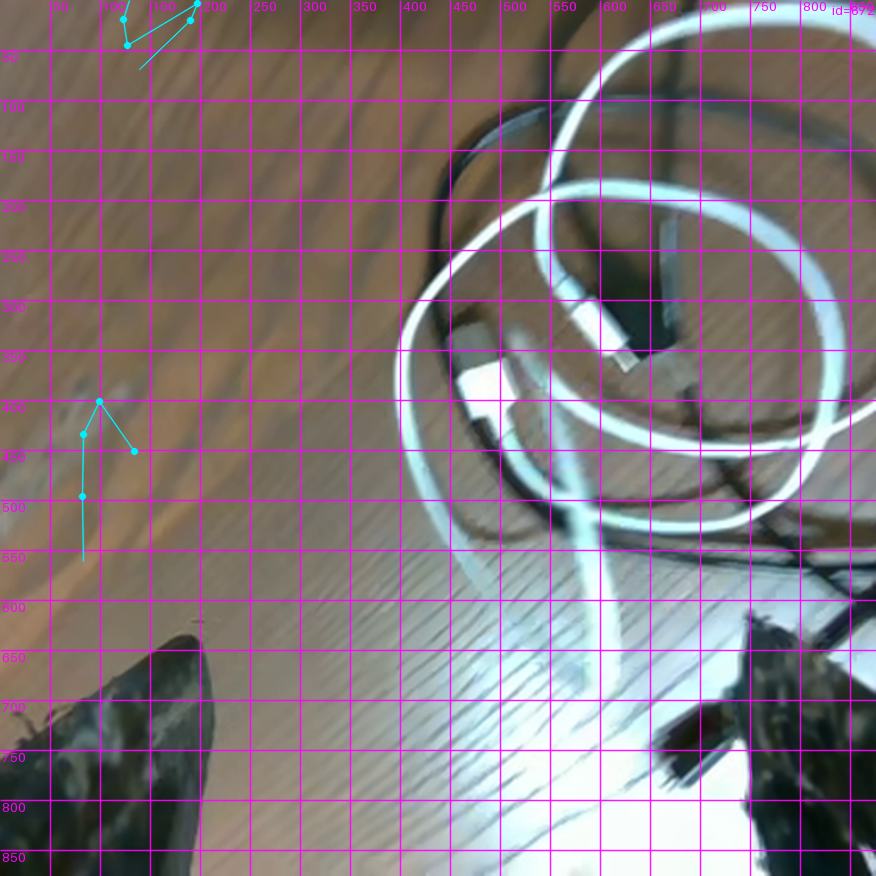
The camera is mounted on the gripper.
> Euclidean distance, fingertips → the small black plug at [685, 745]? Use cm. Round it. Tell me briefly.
Around 19cm, I'd say.
